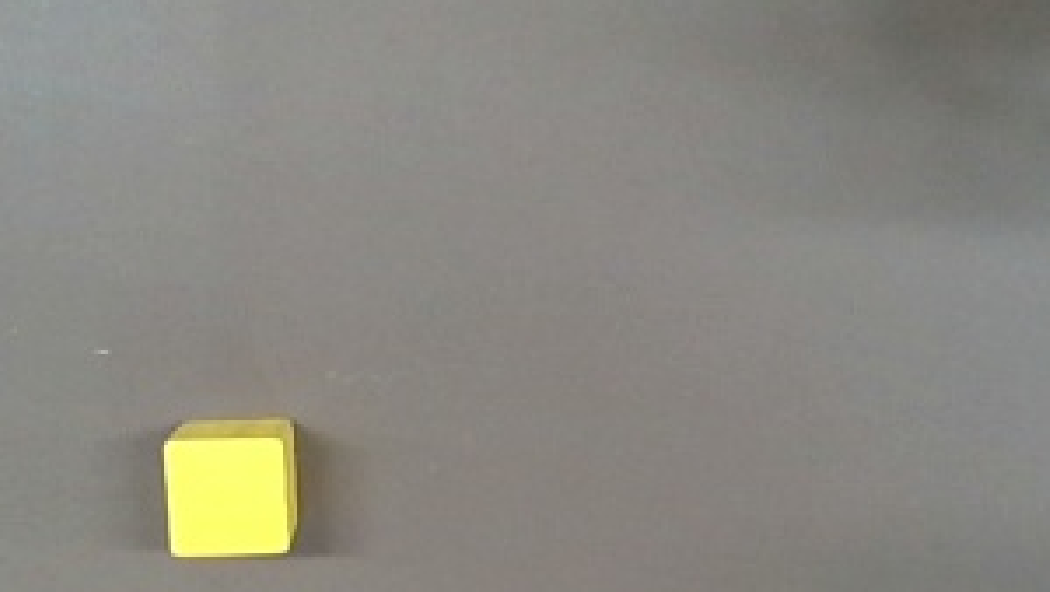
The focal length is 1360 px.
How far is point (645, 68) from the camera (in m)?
0.58
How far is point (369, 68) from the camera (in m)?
0.58
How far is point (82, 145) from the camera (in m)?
0.59
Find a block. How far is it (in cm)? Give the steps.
Position in the image: (229, 467)
Endpoints: (231, 422), (231, 555)
Size in pixels = 555 - 422 = 133 px
Real size: about 5.4 cm
Distance from the camera = focal length * real size / size in pixels = 1360 * 5.4 / 133 = 55.2 cm
